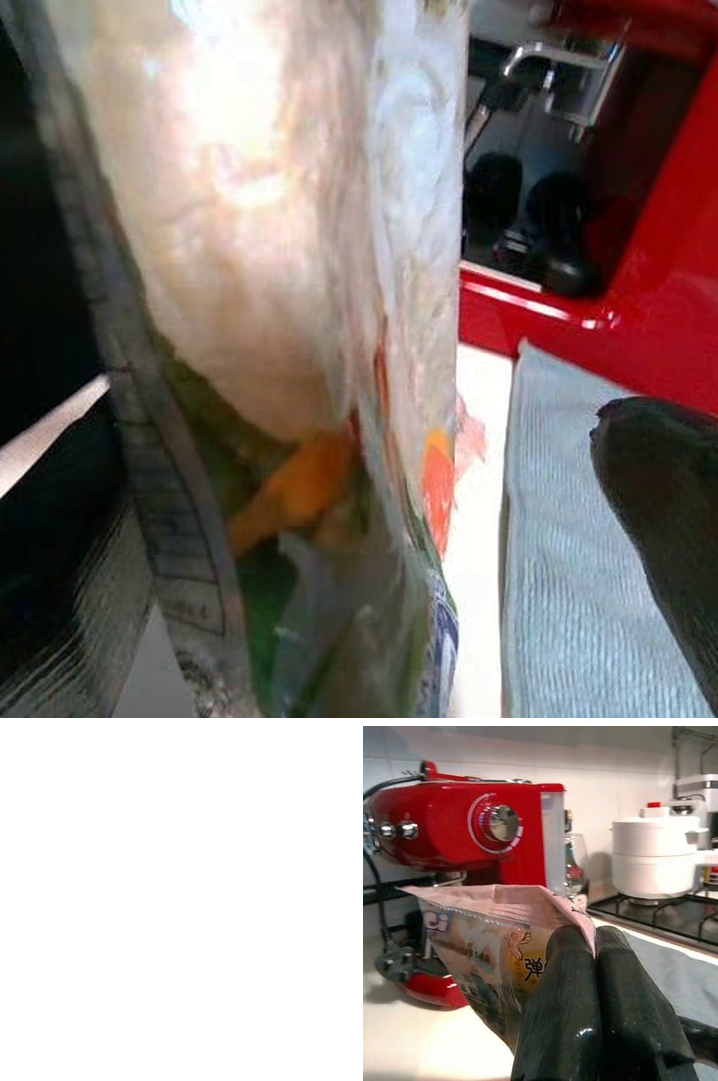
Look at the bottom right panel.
Between the point at x=654, y=752 and the point at x=453, y=914, the greater distance from the camera belongs to the point at x=654, y=752.
The point at x=401, y=850 lies at a distance from the red coffee machine located at x=467, y=823 of about 8.6 centimeters.
How much farther the point at x=545, y=792 is than the red coffee machine located at x=467, y=823 from the camera: 5.8 centimeters.
Depth-wise, of the point at x=516, y=930 and the point at x=401, y=850, the nearer is the point at x=516, y=930.
